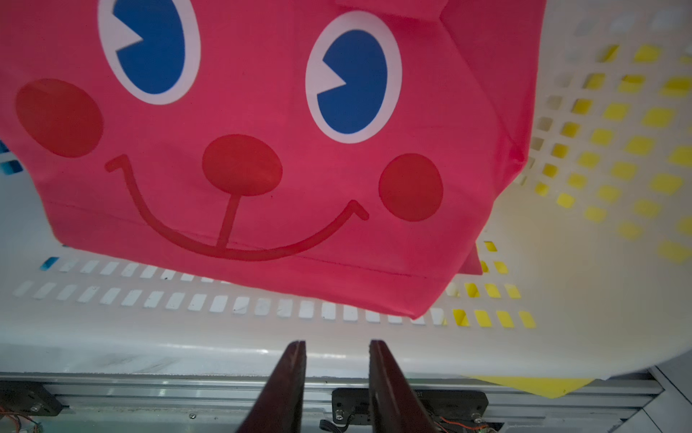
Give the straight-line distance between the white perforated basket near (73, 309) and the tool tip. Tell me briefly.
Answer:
124 millimetres from the fingertips.
